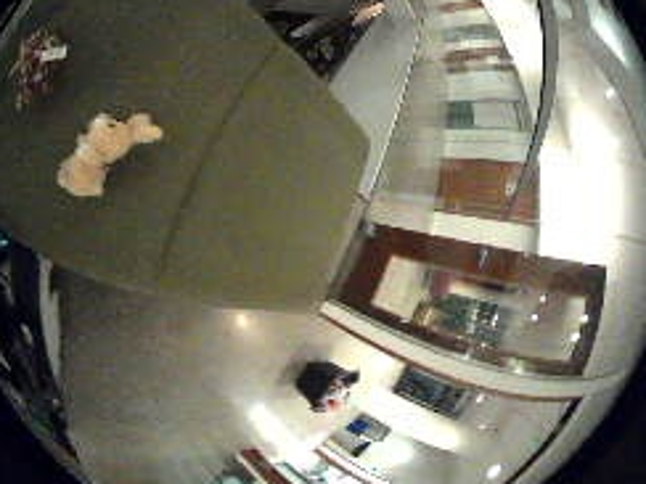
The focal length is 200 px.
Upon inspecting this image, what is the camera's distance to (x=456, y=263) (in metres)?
1.17

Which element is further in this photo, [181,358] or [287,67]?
[181,358]

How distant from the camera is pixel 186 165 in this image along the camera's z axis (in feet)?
1.07

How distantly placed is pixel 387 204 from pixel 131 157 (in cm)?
168.3

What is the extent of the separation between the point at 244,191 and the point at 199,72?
0.972 feet

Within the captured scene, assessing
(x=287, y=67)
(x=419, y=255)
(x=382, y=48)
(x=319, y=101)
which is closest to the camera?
(x=287, y=67)

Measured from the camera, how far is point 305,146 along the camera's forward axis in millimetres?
535

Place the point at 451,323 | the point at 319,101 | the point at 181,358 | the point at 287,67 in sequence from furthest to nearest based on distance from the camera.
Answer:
the point at 451,323 → the point at 181,358 → the point at 319,101 → the point at 287,67

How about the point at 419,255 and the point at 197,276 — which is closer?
the point at 197,276

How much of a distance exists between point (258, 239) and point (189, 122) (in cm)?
32.4

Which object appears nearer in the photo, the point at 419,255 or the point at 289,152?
the point at 289,152

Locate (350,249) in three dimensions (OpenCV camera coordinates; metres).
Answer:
(0.234, 0.070, 1.678)

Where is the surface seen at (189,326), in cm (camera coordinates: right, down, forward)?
(-64.5, 45.1, 83.0)

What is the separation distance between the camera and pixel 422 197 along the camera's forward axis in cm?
147.0

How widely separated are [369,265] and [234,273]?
48.63 inches

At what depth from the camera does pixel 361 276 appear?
1.57 meters

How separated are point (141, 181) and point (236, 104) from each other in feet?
0.89

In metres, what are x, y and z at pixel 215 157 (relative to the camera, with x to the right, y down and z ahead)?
(-0.232, -0.176, 0.362)

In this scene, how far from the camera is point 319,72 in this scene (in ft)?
11.95

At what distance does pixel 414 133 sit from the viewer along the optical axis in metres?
1.66

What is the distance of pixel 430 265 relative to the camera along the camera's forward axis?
1273mm

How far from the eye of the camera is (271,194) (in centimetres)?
49.5

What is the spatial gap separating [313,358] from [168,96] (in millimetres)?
1982
